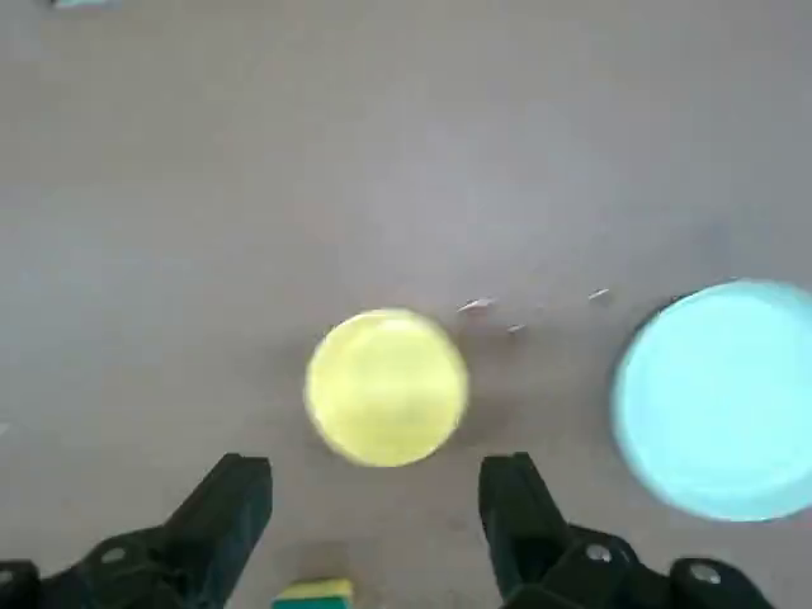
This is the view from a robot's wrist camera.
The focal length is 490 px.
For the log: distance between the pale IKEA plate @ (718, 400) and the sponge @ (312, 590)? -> Looks like 37.0 cm.
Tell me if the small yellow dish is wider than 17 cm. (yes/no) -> No.
